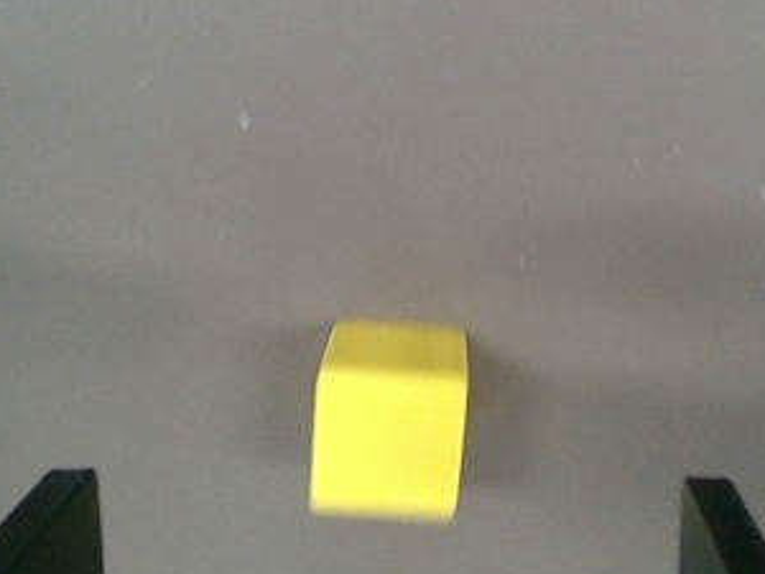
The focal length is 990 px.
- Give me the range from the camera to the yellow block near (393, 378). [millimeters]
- Somewhere near 319 mm.
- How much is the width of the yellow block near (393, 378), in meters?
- 0.048 m wide.
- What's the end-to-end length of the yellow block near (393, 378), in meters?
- Roughly 0.068 m at its longest.
